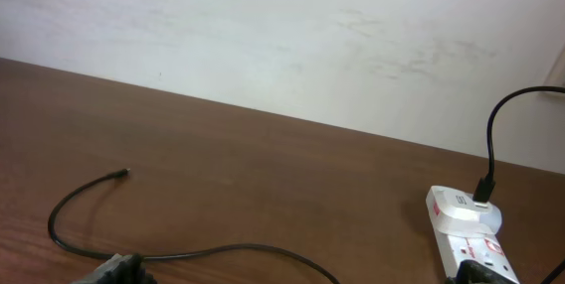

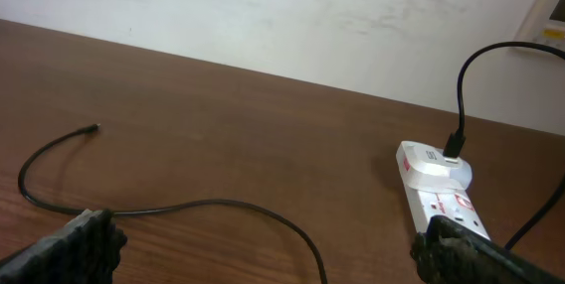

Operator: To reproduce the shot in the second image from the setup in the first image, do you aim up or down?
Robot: down
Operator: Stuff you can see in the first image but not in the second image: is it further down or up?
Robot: up
